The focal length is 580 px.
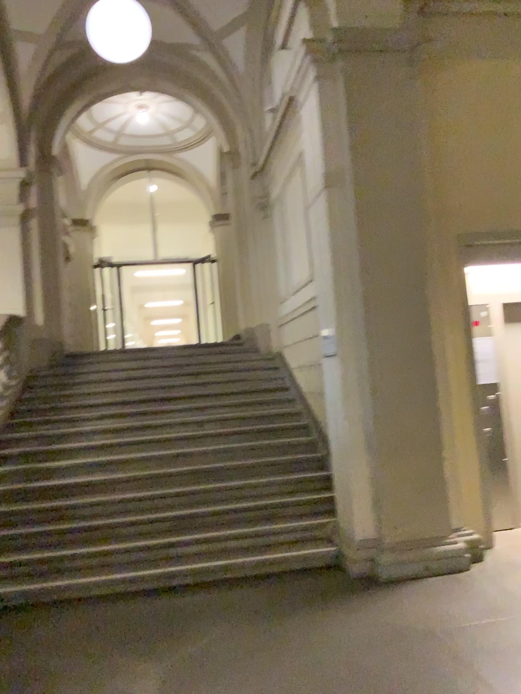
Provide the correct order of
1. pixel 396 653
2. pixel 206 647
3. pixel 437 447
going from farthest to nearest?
pixel 437 447, pixel 206 647, pixel 396 653

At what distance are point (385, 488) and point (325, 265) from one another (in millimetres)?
1821

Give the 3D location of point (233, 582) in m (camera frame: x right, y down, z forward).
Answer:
(-0.22, 1.85, 4.50)

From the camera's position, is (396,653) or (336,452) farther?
(336,452)

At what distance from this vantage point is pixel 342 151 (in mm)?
4707

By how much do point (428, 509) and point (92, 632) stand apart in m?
2.59

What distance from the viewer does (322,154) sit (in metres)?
4.81

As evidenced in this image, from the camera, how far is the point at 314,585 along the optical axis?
4324 millimetres

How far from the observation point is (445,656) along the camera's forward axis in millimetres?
3121

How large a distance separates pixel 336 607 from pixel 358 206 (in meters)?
2.98

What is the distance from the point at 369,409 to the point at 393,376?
32 cm

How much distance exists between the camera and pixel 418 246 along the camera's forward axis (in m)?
4.67

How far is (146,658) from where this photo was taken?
11.0ft

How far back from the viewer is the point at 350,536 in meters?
4.59

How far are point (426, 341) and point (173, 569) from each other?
8.90 ft

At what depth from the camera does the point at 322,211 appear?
15.5 feet

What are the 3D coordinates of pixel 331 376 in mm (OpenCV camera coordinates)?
(574, 263, 4781)

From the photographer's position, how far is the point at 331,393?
4801 mm

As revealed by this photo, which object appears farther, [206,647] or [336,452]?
[336,452]

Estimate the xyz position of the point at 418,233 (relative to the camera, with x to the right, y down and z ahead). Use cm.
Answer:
(127, -91, 469)

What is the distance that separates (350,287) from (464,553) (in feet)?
7.34

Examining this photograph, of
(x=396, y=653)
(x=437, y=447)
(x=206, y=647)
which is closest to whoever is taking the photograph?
(x=396, y=653)
